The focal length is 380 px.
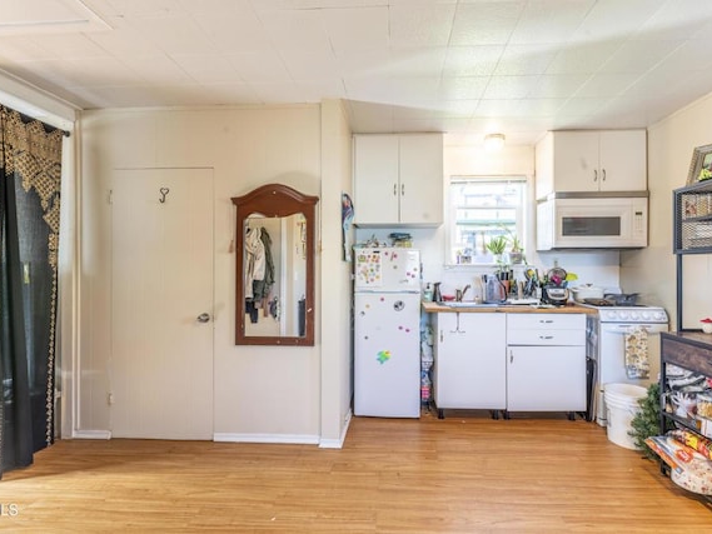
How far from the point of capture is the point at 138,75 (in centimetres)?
236

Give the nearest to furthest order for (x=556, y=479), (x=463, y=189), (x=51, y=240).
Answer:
(x=556, y=479) < (x=51, y=240) < (x=463, y=189)

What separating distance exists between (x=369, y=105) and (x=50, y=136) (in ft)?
7.24

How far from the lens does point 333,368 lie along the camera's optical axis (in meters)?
2.69

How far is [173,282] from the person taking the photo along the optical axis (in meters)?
2.81

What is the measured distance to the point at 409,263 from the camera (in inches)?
124

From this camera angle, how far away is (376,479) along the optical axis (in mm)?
2265

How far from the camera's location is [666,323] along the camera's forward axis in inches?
114

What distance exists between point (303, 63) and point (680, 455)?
3061mm

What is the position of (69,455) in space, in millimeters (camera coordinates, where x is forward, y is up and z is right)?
(2613, -1282, -1941)

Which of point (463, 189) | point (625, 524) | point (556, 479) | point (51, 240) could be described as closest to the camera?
point (625, 524)

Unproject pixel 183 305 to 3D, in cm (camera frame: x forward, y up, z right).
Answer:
(280, -28, -126)

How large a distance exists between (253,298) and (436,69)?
1.92 meters

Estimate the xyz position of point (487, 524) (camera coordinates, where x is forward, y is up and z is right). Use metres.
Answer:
(1.86, -1.28, 0.65)

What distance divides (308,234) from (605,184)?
259cm

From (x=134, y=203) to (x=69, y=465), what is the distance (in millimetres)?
1801

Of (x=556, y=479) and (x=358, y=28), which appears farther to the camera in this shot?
(x=556, y=479)

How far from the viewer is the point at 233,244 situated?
2.76 m

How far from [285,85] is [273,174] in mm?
601

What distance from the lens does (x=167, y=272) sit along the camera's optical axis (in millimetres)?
2810

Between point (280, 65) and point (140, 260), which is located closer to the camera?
point (280, 65)

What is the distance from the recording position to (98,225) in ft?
9.37
